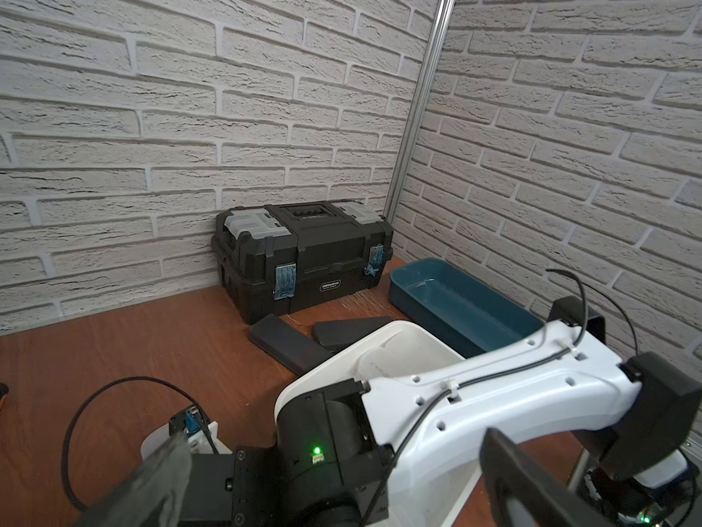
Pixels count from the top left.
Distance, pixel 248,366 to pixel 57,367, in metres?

0.294 m

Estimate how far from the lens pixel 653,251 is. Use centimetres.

61.8 cm

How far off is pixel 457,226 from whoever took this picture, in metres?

0.911 m

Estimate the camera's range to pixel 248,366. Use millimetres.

529 mm

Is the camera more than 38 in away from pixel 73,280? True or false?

false

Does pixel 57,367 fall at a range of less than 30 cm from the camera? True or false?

false

